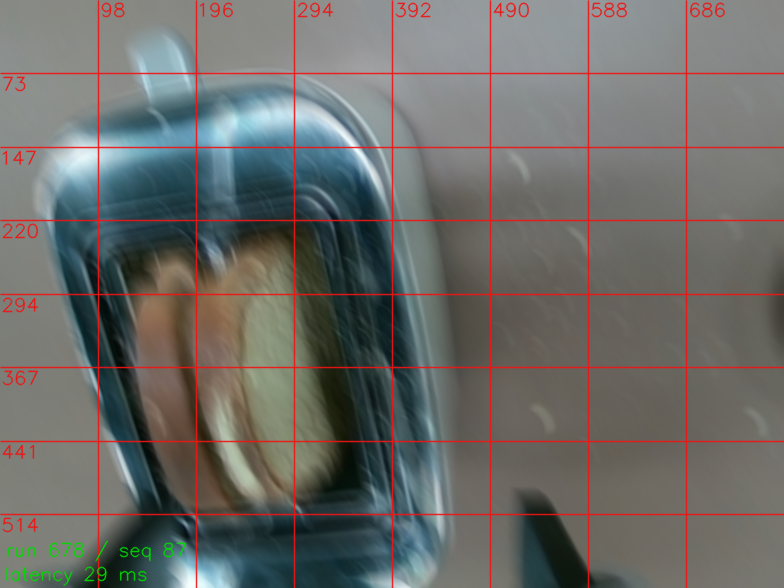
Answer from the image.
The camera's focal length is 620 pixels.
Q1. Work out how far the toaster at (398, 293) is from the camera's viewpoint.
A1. approximately 0.25 m

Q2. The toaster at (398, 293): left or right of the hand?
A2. right

